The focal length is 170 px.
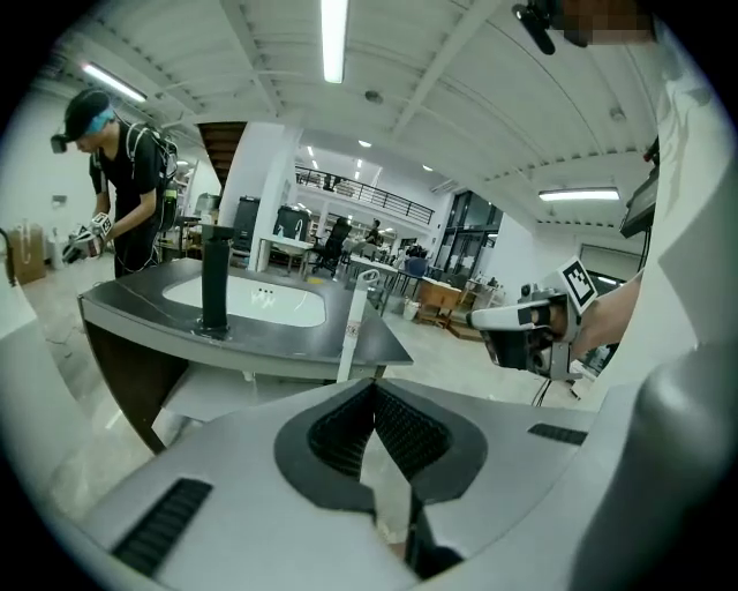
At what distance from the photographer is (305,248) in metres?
2.181

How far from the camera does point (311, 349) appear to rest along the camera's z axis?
309 mm

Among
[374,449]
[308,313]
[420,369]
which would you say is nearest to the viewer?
[308,313]

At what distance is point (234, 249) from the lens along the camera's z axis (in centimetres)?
227.7

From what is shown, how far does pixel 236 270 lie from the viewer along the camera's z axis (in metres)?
0.600

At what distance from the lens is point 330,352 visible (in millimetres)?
316

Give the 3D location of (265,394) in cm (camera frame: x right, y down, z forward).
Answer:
(-49.4, 46.8, 68.2)

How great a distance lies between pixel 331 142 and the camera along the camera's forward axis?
5.156 m

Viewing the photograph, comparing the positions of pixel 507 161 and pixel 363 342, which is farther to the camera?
pixel 507 161

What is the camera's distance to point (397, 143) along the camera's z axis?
2229 mm

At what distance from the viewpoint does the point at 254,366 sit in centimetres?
27.7

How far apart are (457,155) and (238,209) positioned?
12.067 ft

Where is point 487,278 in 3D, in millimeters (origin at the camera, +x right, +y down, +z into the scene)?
(3009, -413, 4023)

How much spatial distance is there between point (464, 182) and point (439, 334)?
2761 mm

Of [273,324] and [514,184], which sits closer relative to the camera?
[273,324]

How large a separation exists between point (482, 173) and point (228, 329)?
373.3cm

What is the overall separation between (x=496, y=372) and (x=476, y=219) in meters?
6.004
